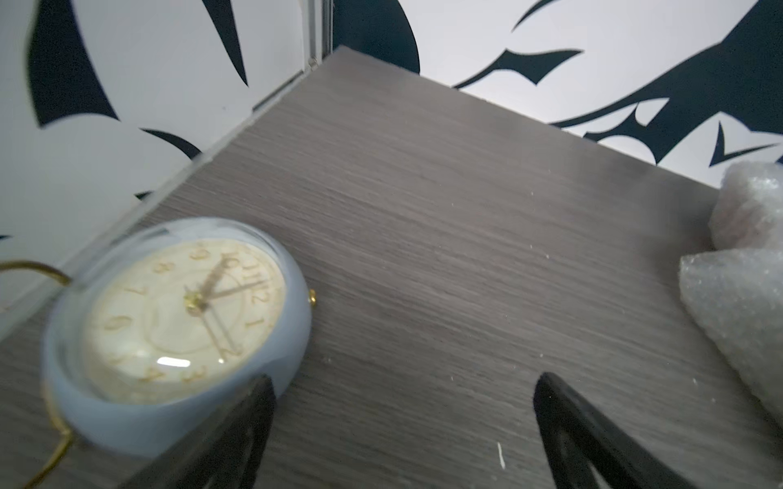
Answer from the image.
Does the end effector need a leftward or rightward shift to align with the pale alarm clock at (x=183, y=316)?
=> left
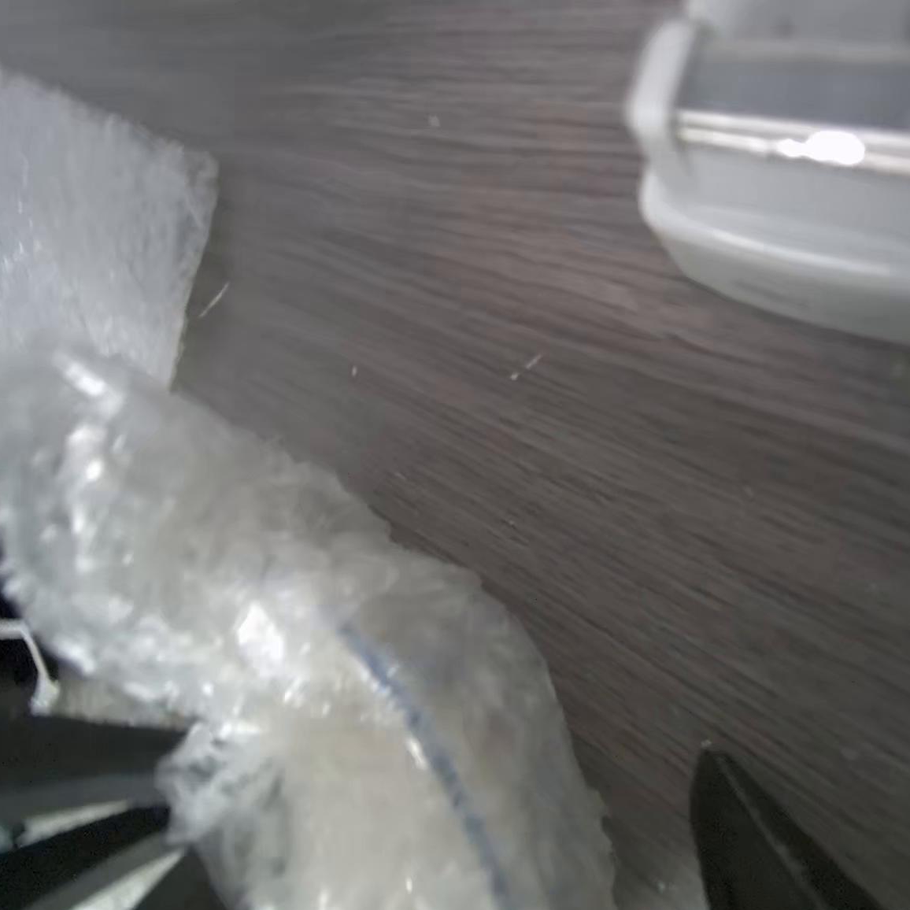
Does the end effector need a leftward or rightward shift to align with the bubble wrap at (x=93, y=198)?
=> left
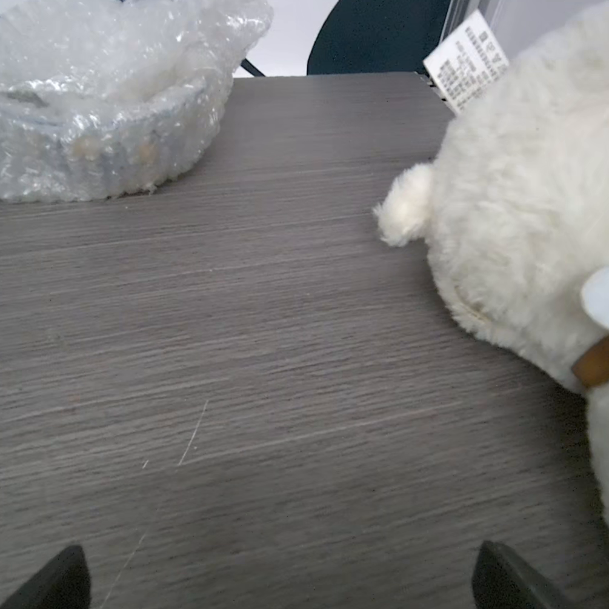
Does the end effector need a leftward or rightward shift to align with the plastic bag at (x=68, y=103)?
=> left
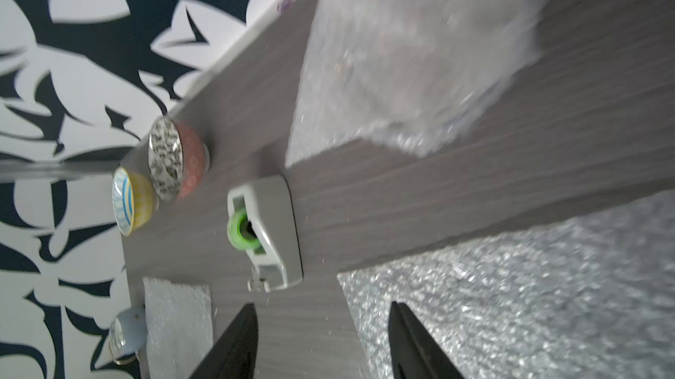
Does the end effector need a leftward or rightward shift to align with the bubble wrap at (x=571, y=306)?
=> right
